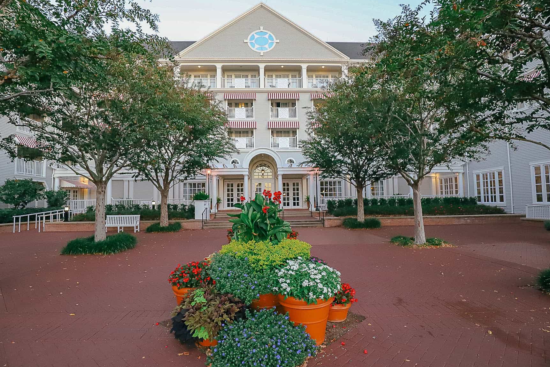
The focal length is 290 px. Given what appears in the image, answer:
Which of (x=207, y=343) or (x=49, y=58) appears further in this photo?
(x=49, y=58)

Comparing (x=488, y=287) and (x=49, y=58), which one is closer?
(x=49, y=58)

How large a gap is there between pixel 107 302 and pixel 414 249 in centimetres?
874

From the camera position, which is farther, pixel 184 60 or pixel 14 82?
pixel 184 60

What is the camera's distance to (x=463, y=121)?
20.7ft

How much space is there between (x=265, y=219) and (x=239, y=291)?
1.26 meters

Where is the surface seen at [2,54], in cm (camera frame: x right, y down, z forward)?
(-515, -244, 548)

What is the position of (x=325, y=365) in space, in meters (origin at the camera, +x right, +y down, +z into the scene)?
(0.52, 1.88, 3.04)

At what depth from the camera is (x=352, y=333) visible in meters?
3.73

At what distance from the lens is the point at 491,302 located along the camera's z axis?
472 centimetres

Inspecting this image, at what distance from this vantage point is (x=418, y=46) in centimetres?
527

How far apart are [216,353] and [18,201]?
62.9 feet

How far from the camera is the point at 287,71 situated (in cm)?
2511

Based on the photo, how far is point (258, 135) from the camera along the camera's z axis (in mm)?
23511

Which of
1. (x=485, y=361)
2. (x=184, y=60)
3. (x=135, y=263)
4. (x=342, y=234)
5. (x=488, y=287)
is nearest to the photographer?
(x=485, y=361)

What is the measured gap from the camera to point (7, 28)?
15.7 ft

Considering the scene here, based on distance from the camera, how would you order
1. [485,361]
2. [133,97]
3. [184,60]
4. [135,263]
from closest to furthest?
[485,361] < [135,263] < [133,97] < [184,60]

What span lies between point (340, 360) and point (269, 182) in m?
20.7

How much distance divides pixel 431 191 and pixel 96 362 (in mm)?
25708

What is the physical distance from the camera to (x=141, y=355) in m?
3.22

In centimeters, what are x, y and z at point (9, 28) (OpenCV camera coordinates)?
(-447, -261, 489)

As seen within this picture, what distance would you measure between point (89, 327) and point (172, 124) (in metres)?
8.16

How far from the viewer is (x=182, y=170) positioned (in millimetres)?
14924
